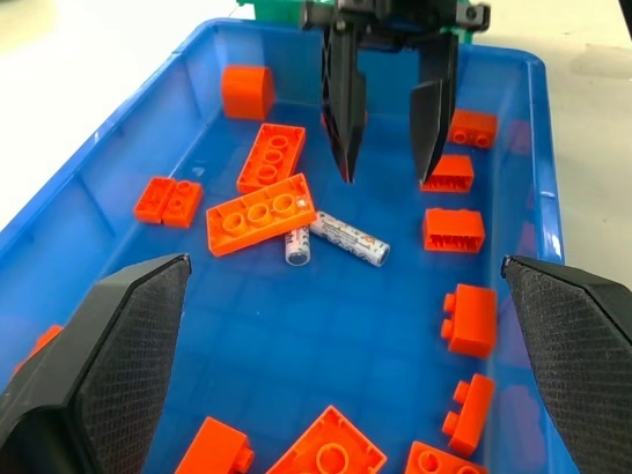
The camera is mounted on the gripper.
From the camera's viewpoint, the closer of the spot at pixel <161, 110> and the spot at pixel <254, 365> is the spot at pixel <254, 365>.
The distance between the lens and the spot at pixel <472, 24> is 237 mm.
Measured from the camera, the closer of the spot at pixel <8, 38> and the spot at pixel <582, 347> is the spot at pixel <582, 347>.
